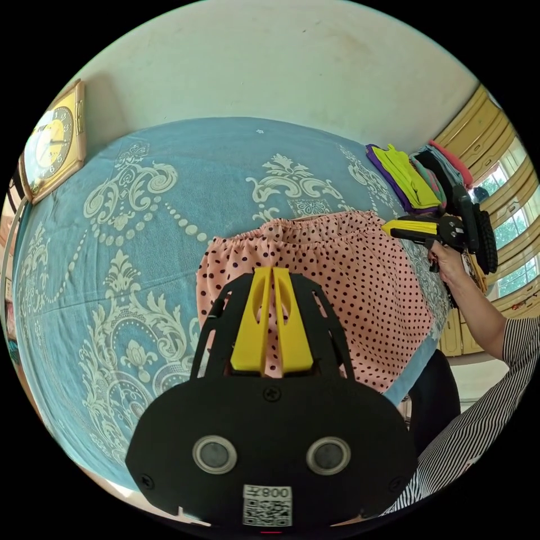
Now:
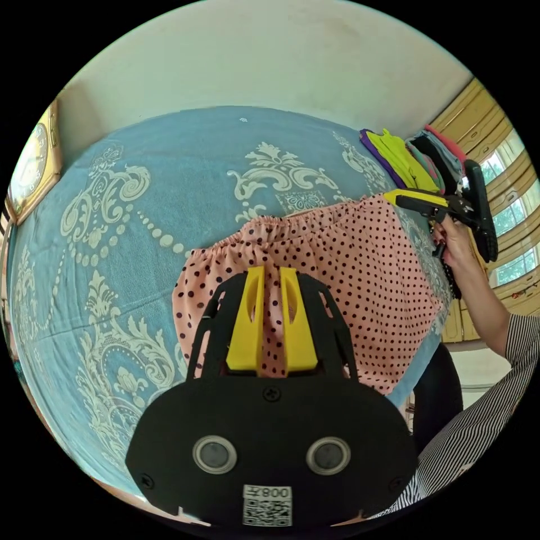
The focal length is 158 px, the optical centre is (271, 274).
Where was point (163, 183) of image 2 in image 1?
[189, 181]
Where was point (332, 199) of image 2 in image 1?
[336, 208]
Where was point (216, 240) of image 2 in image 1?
[236, 233]
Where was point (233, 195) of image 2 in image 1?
[251, 197]
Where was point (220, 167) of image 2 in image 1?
[240, 173]
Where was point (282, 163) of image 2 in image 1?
[293, 173]
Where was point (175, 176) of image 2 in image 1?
[200, 176]
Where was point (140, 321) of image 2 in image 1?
[160, 297]
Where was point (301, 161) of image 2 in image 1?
[311, 172]
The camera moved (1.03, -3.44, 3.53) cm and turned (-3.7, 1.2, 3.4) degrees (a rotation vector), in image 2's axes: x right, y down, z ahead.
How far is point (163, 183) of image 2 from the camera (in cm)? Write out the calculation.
Match in image 1: (189, 181)
Lens distortion: too large to triangulate
Estimated depth: about 23.0 cm
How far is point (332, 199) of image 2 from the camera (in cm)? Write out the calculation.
Match in image 1: (336, 208)
Lens distortion: too large to triangulate
Estimated depth: about 33.6 cm
